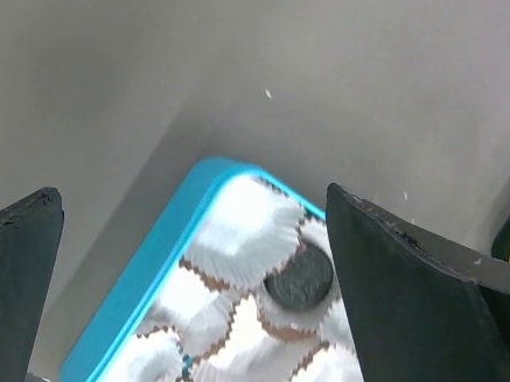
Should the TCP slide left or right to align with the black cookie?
Right
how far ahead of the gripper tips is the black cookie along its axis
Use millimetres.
34 mm
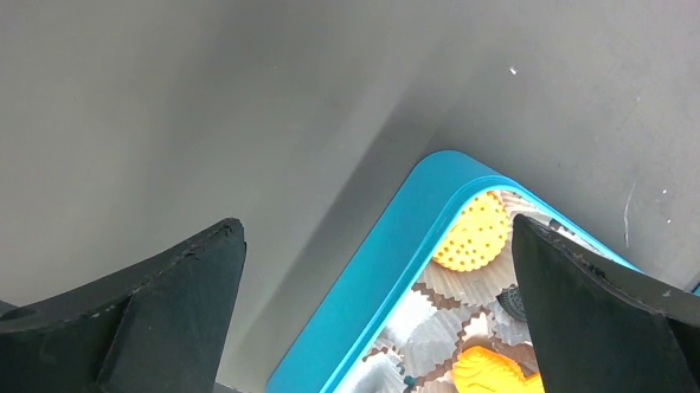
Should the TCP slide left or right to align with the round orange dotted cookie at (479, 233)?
Right
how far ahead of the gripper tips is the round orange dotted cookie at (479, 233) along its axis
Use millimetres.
50 mm
